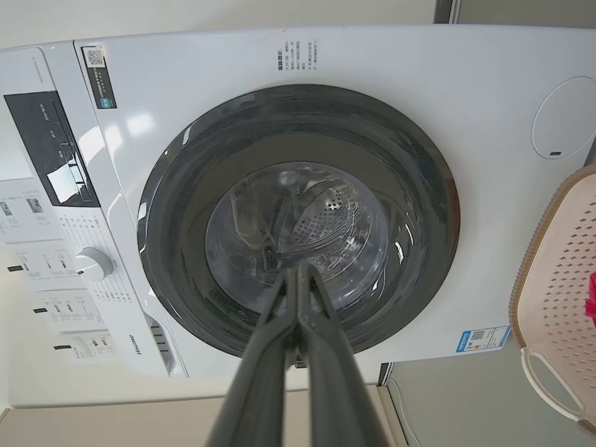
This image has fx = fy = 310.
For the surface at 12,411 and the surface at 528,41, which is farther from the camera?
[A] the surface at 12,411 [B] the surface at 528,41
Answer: A
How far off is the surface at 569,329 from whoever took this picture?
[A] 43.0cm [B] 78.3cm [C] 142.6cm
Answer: A
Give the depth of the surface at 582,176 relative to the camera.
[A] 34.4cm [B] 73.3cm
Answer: A
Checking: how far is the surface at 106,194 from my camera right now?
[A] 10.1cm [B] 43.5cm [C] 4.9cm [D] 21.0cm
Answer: B
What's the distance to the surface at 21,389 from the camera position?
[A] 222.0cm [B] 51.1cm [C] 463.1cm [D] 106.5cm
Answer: D
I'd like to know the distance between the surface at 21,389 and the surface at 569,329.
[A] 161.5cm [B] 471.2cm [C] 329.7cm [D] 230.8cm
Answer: A
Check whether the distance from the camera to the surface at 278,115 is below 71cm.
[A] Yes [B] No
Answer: A
